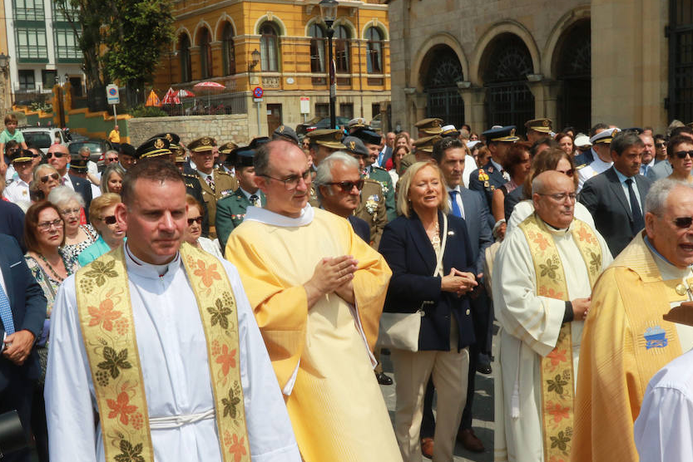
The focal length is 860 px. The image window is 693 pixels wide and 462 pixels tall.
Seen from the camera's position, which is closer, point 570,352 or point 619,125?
point 570,352

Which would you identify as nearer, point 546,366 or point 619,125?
point 546,366

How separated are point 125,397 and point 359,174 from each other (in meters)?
2.27

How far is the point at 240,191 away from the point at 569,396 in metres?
3.68

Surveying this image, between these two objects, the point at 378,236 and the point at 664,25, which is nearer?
the point at 378,236

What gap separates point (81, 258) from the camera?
5.90m

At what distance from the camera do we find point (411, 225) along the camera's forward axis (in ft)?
17.8

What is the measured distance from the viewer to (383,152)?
15.2 metres

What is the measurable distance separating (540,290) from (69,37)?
72987 mm

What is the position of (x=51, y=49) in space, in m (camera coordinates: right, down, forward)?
(-23.39, -14.37, 70.43)

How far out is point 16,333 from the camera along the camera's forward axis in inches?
196

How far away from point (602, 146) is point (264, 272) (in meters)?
5.06

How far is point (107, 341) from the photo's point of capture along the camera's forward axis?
2948 millimetres

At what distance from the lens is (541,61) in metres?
20.4

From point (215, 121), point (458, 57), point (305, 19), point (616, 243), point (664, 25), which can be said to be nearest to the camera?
point (616, 243)

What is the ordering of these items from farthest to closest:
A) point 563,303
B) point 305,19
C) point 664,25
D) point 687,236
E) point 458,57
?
point 305,19
point 458,57
point 664,25
point 563,303
point 687,236

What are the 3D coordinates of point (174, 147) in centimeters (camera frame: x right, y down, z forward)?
(-169, -82, 861)

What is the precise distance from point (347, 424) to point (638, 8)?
1345cm

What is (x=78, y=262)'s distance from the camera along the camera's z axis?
5.88 metres

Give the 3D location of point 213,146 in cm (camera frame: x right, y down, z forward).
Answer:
(-144, -91, 949)

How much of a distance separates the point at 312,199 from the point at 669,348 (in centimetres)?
923

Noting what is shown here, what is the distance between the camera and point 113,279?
3.05 m

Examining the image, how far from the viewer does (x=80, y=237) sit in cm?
610
